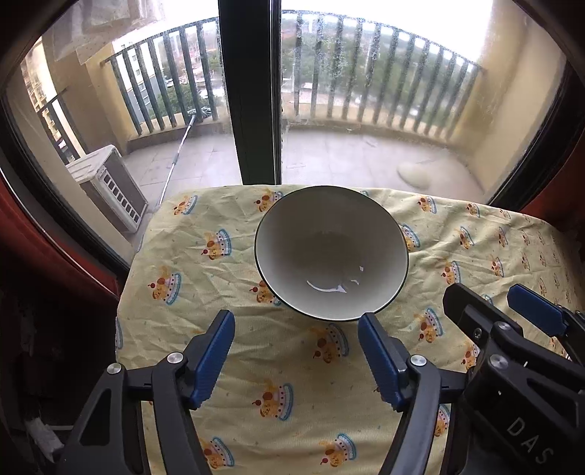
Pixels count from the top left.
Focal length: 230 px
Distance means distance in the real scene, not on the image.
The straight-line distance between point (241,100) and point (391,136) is 178.6 cm.
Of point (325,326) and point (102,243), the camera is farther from point (102,243).
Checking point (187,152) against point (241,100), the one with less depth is point (241,100).
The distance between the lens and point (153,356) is 18.2 cm.
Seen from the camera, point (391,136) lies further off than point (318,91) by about 127.3 cm.
